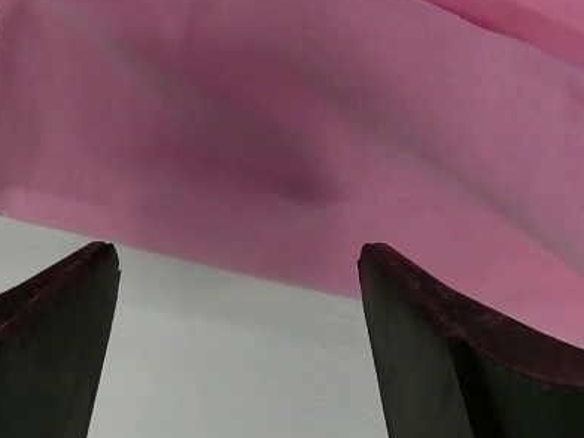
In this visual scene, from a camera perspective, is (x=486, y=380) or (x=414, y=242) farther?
(x=414, y=242)

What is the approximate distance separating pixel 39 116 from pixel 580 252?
14.6 cm

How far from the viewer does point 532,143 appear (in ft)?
0.457

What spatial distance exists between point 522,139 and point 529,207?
20 mm

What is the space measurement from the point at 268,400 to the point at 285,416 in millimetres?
10

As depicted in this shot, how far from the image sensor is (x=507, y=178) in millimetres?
145

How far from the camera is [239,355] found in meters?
0.204

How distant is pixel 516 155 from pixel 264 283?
8.6cm

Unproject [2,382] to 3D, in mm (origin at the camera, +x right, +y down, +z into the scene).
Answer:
(-43, 24, 84)

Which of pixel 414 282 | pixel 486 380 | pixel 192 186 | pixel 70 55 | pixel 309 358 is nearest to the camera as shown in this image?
pixel 486 380

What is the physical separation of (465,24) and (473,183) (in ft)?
0.136

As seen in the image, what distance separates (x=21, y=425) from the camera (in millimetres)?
92

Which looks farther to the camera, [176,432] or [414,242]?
[176,432]

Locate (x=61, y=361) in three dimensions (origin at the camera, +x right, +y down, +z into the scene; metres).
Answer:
(-0.043, 0.027, 0.109)

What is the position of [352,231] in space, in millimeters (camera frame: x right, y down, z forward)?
(17, 4, 171)

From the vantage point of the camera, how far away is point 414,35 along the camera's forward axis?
13.1 centimetres

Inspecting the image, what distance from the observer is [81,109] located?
0.152 m

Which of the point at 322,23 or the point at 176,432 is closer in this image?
the point at 322,23

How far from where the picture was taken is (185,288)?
0.623ft

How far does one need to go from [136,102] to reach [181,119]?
0.013 metres

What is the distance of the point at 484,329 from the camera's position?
91mm

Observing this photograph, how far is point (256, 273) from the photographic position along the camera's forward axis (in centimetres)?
17.9

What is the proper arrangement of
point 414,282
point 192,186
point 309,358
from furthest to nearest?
1. point 309,358
2. point 192,186
3. point 414,282
